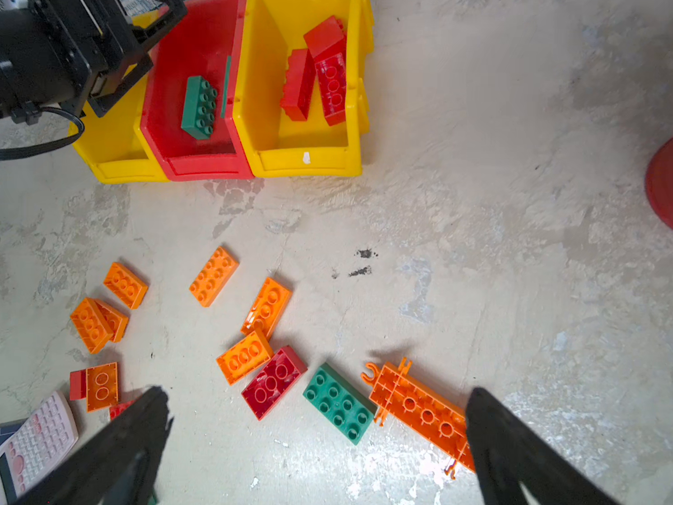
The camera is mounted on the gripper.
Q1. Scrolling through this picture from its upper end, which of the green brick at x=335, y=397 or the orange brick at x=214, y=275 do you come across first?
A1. the orange brick

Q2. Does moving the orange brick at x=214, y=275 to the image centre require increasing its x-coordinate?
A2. yes

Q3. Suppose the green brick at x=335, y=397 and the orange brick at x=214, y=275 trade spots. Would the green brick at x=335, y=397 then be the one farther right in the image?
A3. no

